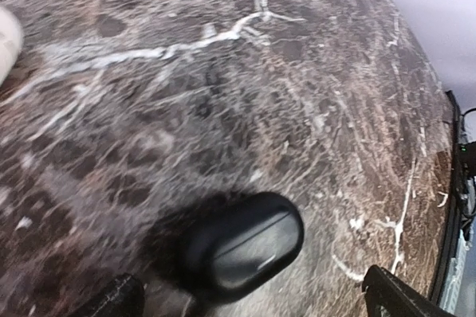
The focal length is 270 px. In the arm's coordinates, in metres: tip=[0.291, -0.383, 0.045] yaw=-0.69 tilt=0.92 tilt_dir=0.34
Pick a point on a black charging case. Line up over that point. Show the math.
Black charging case: at (239, 246)
Spot straight below the gripper: (241, 286)
Error right in the image ~ -0.002 m
Error up in the image ~ 0.017 m
Image right, in the arm's axes = (cos(yaw), sin(yaw)) = (cos(-0.69), sin(-0.69)) = (0.771, -0.637)
Image up, in the arm's axes = (-sin(yaw), cos(yaw)) = (0.637, 0.771)
Move = error right * image right + error up * image up = -0.002 * (0.771, -0.637) + 0.017 * (0.637, 0.771) = (0.009, 0.014) m
Target = tip + move = (0.291, -0.383) + (0.009, 0.014) = (0.300, -0.369) m
Distance to move = sqrt(0.009**2 + 0.014**2) = 0.017 m
Lined up to begin with (within 0.02 m)? 0.017 < 0.02, so yes
